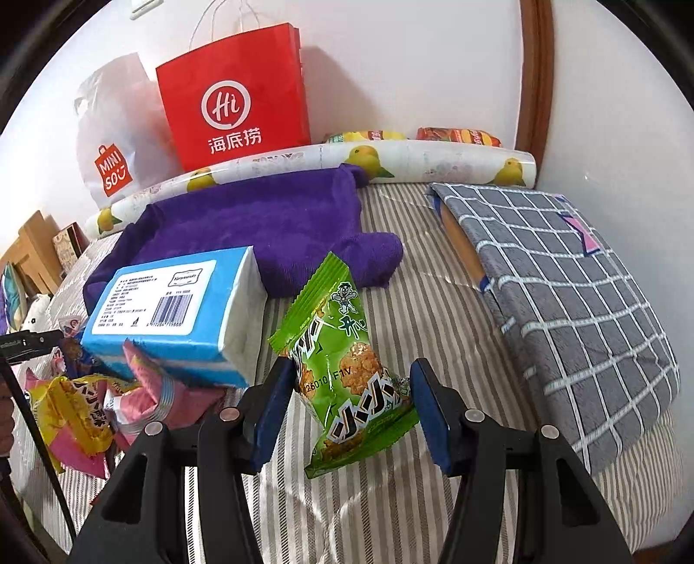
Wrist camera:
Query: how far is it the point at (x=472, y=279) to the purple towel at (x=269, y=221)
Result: 24.2 cm or so.
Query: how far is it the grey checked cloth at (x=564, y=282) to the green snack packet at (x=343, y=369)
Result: 22.3 cm or so.
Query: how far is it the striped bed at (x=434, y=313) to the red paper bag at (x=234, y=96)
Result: 40.2 cm or so.
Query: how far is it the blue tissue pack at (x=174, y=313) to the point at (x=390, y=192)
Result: 32.1 cm or so.
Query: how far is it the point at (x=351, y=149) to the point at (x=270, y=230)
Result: 16.2 cm or so.
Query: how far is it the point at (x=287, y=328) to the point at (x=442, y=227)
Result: 24.7 cm or so.
